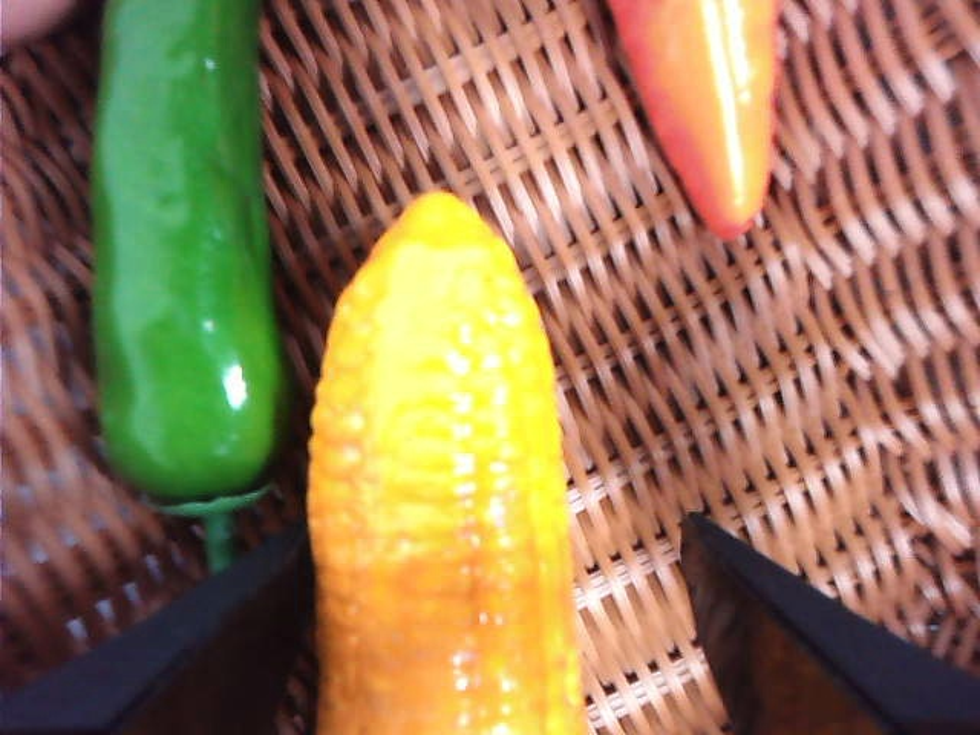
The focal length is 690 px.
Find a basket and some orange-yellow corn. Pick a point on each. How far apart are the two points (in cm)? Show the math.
Basket: pixel (689, 383), depth ≈ 14.6 cm
Orange-yellow corn: pixel (444, 506), depth ≈ 9.4 cm
Difference across the image ≈ 5.0 cm
Depth difference = 14.6 − 9.4 = 5.2 cm
Distance = √(difference across the image² + depth difference²) = √(5.0² + 5.2²) = 7.2 cm
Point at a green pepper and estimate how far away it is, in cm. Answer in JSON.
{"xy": [176, 261], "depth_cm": 11.3}
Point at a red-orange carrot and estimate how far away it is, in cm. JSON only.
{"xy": [708, 92], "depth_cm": 12.4}
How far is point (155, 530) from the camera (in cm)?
13.4
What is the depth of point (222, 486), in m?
0.118
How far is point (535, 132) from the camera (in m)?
0.145
